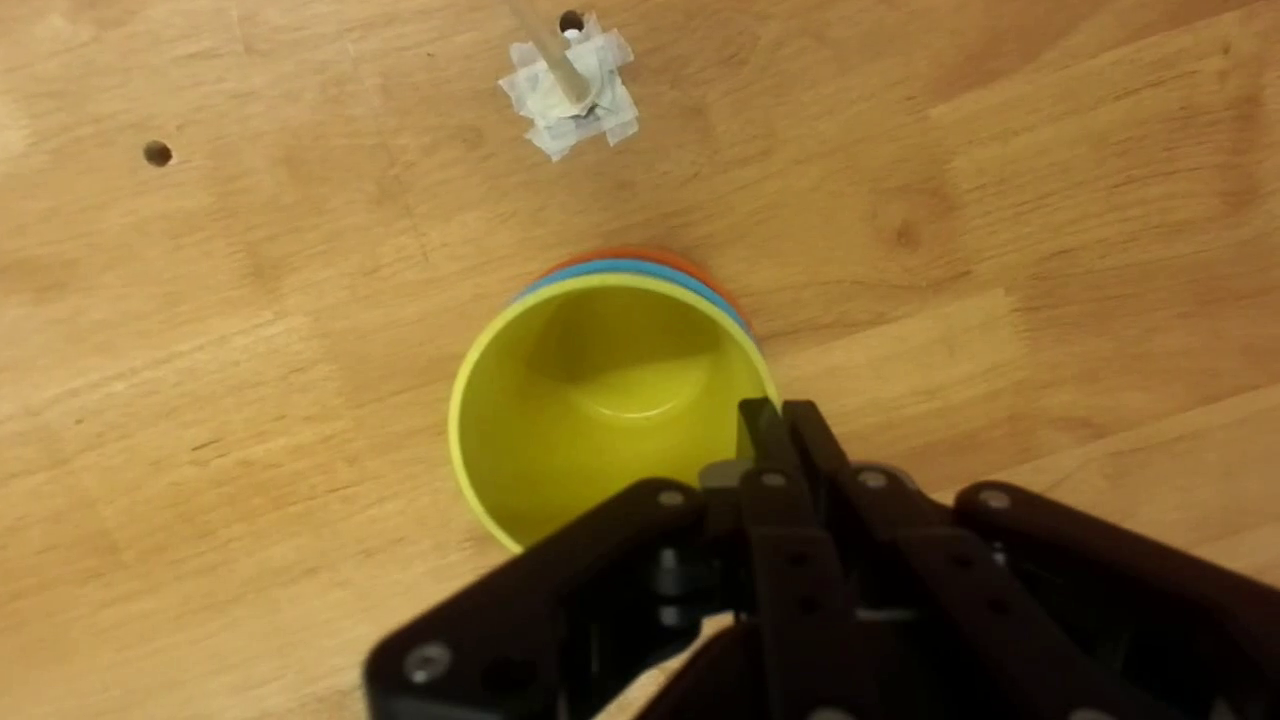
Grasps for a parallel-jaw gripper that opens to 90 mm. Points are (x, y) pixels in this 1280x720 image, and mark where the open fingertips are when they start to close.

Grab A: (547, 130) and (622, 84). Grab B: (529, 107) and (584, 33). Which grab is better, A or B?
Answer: B

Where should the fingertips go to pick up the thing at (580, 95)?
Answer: [[530, 102], [603, 54]]

